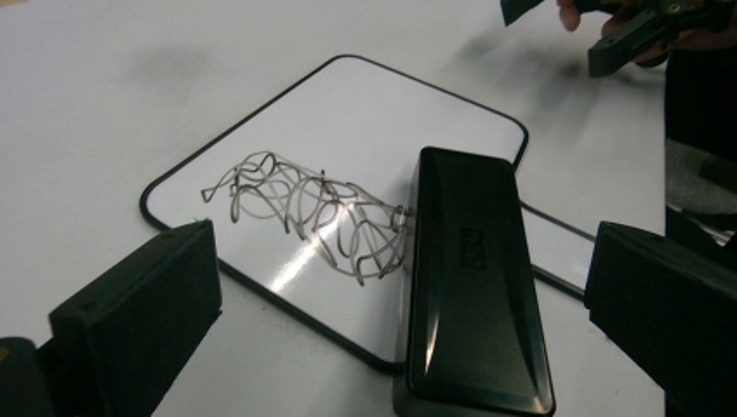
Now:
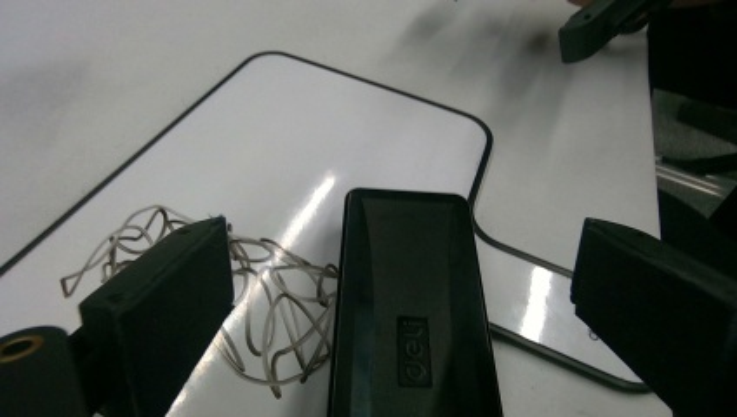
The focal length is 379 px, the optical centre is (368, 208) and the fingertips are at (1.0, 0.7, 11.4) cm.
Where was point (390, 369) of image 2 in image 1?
[456, 256]
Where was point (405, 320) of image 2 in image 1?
[466, 230]
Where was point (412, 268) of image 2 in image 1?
[471, 199]
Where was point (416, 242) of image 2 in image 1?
[474, 184]
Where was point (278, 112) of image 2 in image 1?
[358, 98]
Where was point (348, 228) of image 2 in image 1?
[423, 170]
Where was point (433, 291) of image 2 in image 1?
[486, 215]
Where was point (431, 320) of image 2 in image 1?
[485, 232]
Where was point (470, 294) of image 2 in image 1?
[513, 221]
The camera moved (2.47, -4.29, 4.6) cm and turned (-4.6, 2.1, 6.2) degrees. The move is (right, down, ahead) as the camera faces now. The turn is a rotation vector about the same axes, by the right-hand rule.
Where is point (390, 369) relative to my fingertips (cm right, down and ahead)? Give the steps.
In image 1: (456, 256)
Lens distortion: small
With the camera's turn undone = (456, 256) rotated by (4.6, -2.1, -6.2) degrees = (444, 216)
Parallax in y = 216 - 369 = -153 px
Pixels from centre = 216 - 208 = 8 px
Depth = (focal length * move down - pixels from centre * move ahead) / parallax = (379 * (-4.29) - 8 * 4.6) / (-153) = (-1625.91 - 36.8) / (-153) = -1662.71 / (-153) = 10.9 cm
Right of the camera = (x - centre x) * depth / focal length = (390 - 368) * 10.9 / 379 = 0.6 cm
Down from the camera = (y - centre y) * depth / focal length = (369 - 208) * 10.9 / 379 = 4.6 cm
Offset = (right, down, depth) - fingertips = (0.6, 4.6, 10.9) - (1.0, 0.7, 11.4) = (-0.4, 3.9, -0.5) cm
Between the fingers? no
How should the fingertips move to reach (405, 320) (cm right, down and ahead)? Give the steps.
In image 1: (466, 230)
Lens distortion: small
With the camera's turn undone = (466, 230) rotated by (4.6, -2.1, -6.2) degrees = (451, 190)
Parallax in y = 190 - 320 = -130 px
Pixels from centre = 190 - 208 = -18 px
Depth = (focal length * move down - pixels from centre * move ahead) / parallax = (379 * (-4.29) - (-18) * 4.6) / (-130) = (-1625.91 - (-82.8)) / (-130) = -1543.11 / (-130) = 11.9 cm
Right of the camera = (x - centre x) * depth / focal length = (405 - 368) * 11.9 / 379 = 1.2 cm
Down from the camera = (y - centre y) * depth / focal length = (320 - 208) * 11.9 / 379 = 3.5 cm
Offset = (right, down, depth) - fingertips = (1.2, 3.5, 11.9) - (1.0, 0.7, 11.4) = (0.2, 2.8, 0.5) cm
Between the fingers? no
